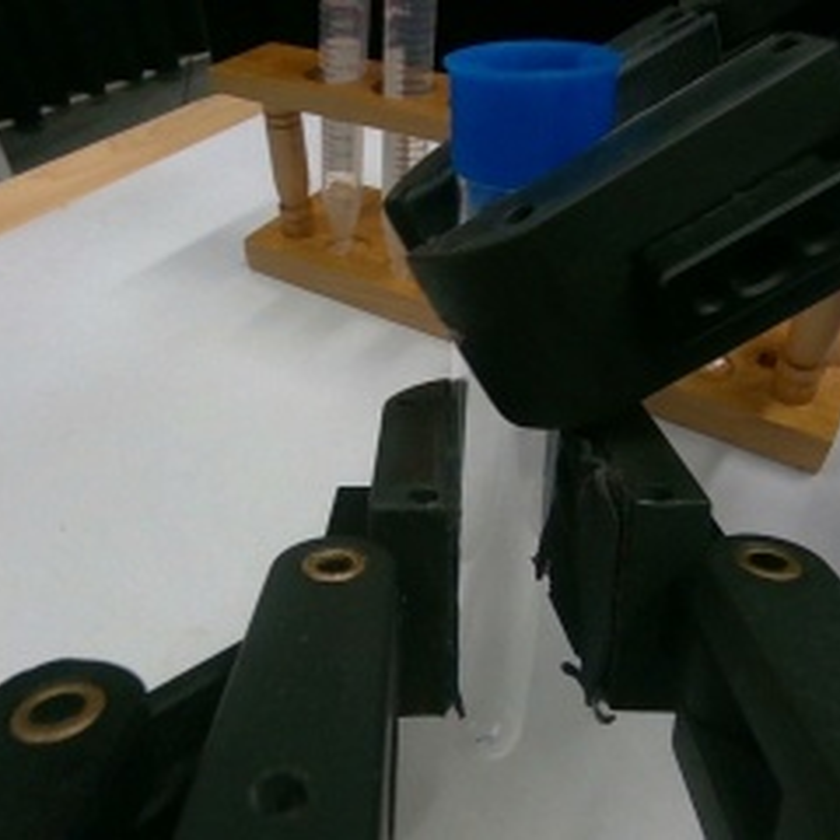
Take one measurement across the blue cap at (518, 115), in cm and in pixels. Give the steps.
Actual span: about 1.4 cm
Edge pixels: (453, 115), (614, 115)
Span in the image = 614 - 453 = 161 px
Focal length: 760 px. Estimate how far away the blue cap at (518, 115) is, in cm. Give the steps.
Depth = focal length * actual span / span in the image = 760 * 1.4 / 161 = 6.6 cm
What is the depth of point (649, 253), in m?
0.069
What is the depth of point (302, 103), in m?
0.263
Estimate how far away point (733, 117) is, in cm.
6.5
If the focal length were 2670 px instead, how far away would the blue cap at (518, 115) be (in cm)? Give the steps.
Depth = focal length * actual span / span in the image = 2670 * 1.4 / 161 = 23.2 cm
